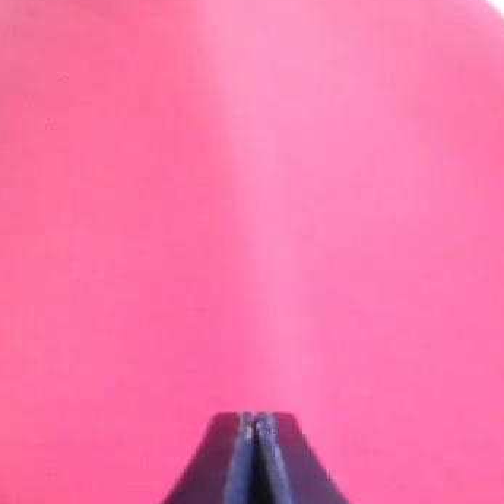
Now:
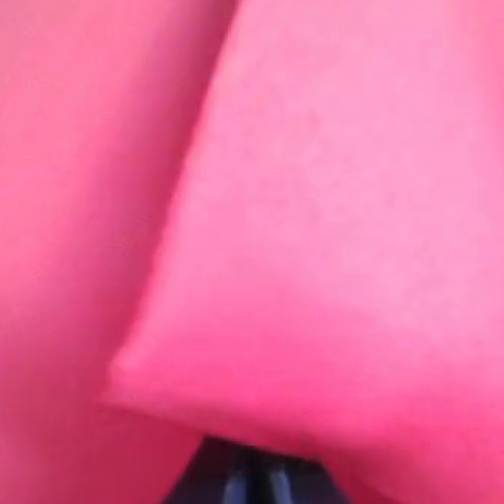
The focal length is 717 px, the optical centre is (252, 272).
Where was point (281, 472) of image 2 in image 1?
on the gripper
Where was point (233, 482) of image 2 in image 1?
on the gripper
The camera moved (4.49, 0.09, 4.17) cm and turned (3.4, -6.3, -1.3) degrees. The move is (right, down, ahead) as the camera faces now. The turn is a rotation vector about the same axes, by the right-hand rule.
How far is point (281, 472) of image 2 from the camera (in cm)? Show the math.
Same point in image 1: it moves with the camera, so can't triangulate
Depth by eye ~ 9.4 cm
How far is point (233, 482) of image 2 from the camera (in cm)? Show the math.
Same point in image 1: it moves with the camera, so can't triangulate
Depth by eye ~ 9.2 cm
